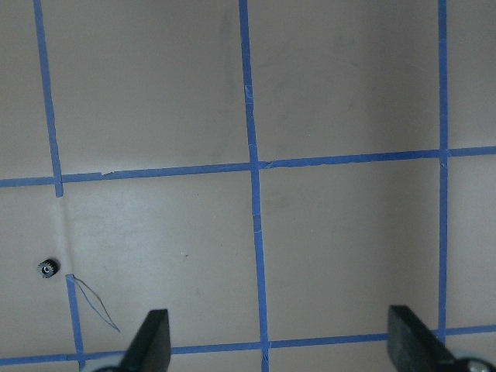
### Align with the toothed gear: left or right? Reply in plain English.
Pretty sure it's left.

